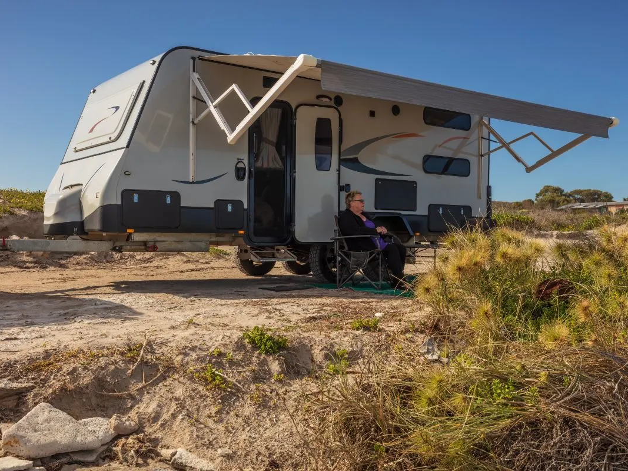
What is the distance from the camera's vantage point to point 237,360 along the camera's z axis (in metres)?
4.17

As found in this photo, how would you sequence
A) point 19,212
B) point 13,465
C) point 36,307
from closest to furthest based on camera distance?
point 13,465, point 36,307, point 19,212

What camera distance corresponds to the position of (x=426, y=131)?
8.63 m

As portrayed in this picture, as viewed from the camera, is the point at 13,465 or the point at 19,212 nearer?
the point at 13,465

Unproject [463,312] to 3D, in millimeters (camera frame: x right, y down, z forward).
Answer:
(1074, 556, 4598)

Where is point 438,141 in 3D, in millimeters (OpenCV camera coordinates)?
(1701, -1288, 8727)

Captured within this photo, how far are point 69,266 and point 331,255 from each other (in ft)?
15.4

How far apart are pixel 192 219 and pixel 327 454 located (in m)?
3.90

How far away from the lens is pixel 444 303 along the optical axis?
4688 mm

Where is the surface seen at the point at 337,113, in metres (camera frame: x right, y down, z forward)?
(0.29, -1.50, 7.86)

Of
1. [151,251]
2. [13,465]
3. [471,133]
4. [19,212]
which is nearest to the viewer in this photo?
[13,465]

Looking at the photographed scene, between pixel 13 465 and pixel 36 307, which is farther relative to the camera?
pixel 36 307

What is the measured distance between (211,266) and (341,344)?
663 cm

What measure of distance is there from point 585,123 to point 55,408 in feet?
23.6

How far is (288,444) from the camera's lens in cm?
361

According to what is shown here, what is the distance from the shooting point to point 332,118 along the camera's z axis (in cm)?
782

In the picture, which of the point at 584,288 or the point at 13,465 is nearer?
the point at 13,465

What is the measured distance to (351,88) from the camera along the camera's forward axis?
611 centimetres

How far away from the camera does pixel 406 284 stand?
18.5ft

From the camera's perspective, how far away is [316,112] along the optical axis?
25.3ft

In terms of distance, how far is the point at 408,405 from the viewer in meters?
3.55

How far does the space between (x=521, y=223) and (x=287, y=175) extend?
8654 mm

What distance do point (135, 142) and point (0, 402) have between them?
3.46 metres
